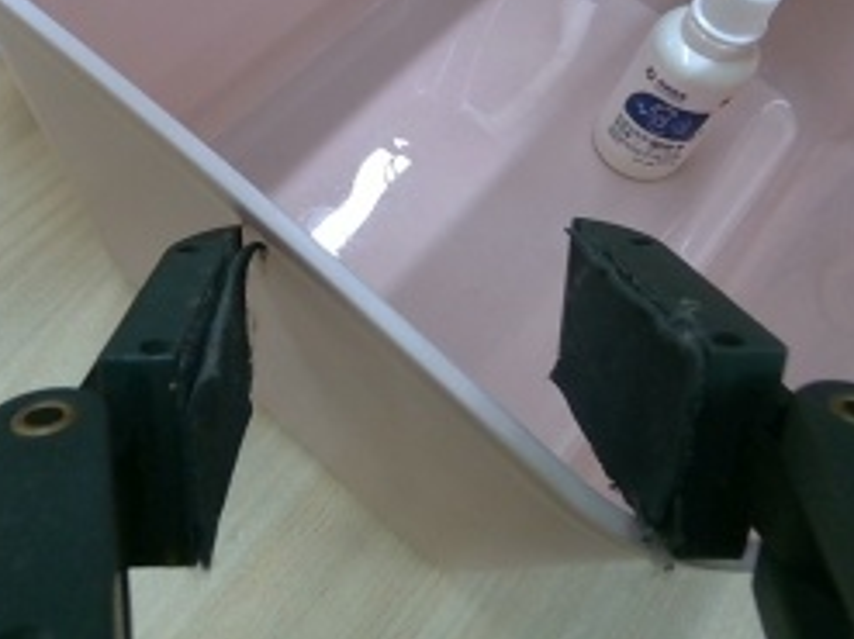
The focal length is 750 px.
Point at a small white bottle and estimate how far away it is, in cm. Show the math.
Position in the image: (693, 67)
Opposite edges: (658, 21), (738, 87)
Size in pixels = √((738 − 658)² + (87 − 21)²) = 104 px
Physical size ≈ 2.9 cm
Depth = focal length × physical size ÷ size in pixels = 750 × 2.9 ÷ 104 = 20.9 cm
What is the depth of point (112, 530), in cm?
5.4
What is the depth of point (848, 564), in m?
0.05
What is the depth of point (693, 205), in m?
0.25
